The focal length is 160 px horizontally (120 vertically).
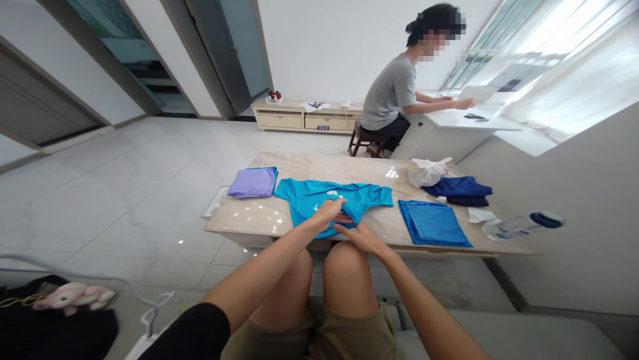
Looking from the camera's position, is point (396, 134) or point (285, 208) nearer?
point (285, 208)

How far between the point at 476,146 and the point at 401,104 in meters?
0.646

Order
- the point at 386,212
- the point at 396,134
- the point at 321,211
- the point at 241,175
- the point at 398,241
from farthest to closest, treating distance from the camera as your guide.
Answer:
the point at 396,134 → the point at 241,175 → the point at 386,212 → the point at 398,241 → the point at 321,211

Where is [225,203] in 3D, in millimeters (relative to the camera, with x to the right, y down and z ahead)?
(-438, 145, 750)

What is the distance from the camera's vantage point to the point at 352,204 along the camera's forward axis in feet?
1.427

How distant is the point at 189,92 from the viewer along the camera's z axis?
2149 mm

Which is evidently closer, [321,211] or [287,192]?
[321,211]

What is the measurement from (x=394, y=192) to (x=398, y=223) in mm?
221

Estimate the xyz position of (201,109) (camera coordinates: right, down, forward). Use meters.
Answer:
(-1.755, -1.444, 2.375)

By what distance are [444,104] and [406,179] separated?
0.727 m

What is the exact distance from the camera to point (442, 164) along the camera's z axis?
79.0 cm

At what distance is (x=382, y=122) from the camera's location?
1297 millimetres

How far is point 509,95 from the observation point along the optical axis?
1.719 metres

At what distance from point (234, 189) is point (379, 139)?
4.291 feet

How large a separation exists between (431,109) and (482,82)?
1413mm

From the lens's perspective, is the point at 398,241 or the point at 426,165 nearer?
the point at 398,241

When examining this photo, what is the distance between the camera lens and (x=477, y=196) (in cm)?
77.3

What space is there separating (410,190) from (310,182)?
0.547 metres

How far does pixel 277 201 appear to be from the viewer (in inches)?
29.31

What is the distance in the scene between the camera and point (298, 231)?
1.065ft

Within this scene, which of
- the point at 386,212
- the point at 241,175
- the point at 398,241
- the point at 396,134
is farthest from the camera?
the point at 396,134

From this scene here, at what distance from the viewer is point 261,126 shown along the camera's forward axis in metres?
2.119

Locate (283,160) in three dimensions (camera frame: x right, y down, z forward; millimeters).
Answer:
(-221, -178, 1015)
